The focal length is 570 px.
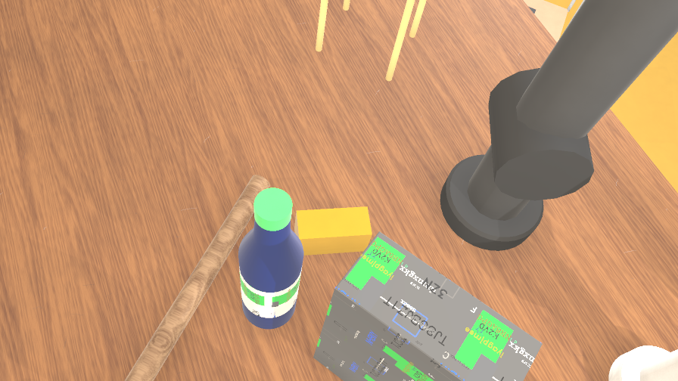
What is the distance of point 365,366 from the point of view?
533 mm

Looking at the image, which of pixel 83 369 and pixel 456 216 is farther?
pixel 456 216

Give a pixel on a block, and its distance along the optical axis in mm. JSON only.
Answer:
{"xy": [333, 230], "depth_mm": 653}

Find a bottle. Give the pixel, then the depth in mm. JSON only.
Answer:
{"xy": [270, 262], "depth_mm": 498}

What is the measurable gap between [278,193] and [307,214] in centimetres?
20.5

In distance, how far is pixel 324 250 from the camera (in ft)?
2.224

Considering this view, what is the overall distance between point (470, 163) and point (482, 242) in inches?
4.12

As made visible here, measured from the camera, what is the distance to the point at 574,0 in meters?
2.353

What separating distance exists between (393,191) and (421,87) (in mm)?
188

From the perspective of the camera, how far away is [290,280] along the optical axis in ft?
1.730

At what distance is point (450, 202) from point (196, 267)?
0.311 meters

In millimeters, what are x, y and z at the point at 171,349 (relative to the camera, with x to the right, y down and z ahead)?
(-174, 165, 596)

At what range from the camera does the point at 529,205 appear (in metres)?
0.714

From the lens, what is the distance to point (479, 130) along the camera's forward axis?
0.811 metres

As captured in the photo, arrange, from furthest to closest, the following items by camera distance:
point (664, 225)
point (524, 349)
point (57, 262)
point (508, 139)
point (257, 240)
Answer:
point (664, 225)
point (57, 262)
point (508, 139)
point (257, 240)
point (524, 349)

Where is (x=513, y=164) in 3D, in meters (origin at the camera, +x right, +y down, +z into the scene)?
(0.172, -0.026, 0.568)

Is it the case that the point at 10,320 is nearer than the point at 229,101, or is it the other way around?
the point at 10,320

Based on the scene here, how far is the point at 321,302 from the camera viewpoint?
0.656 metres

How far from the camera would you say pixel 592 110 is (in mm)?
516
